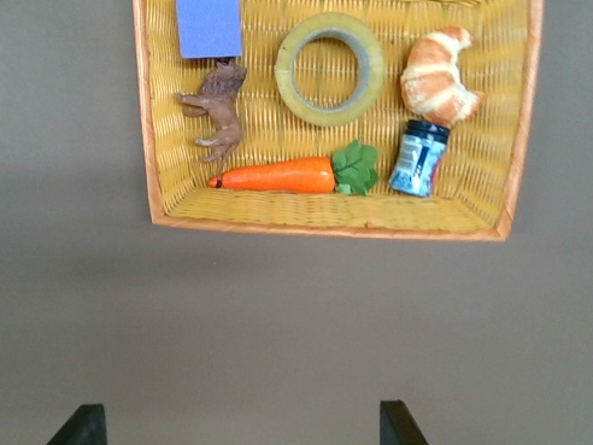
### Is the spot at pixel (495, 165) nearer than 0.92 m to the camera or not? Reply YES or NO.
YES

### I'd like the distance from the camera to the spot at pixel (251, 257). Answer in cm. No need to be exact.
57

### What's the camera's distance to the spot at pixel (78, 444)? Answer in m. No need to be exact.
0.12

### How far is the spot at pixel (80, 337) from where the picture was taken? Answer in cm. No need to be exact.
59

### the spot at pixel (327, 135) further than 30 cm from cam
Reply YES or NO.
YES

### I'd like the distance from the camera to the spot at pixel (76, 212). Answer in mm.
552

